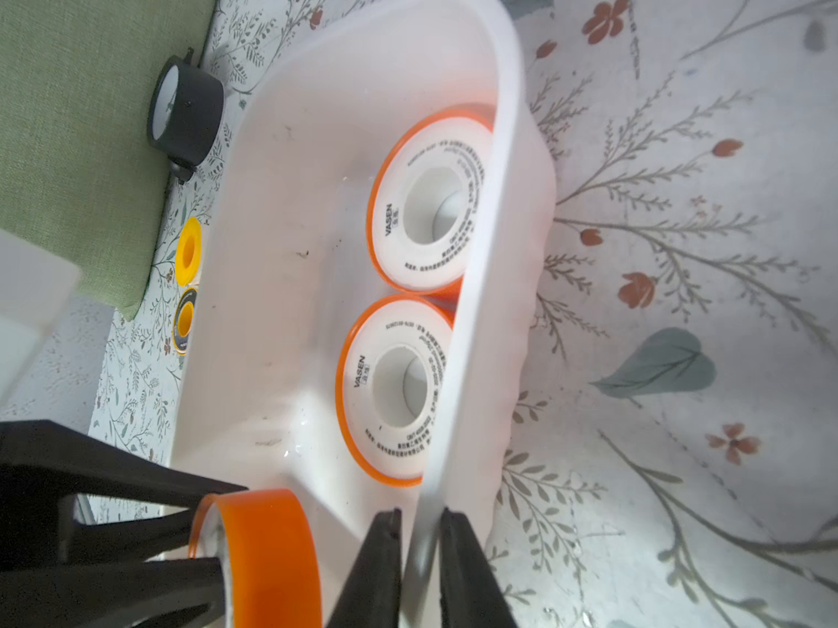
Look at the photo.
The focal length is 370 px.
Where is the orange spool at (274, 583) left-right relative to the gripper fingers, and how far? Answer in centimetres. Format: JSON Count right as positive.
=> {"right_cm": -4.5}
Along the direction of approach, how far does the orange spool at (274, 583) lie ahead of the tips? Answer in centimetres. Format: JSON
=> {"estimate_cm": 0.7}
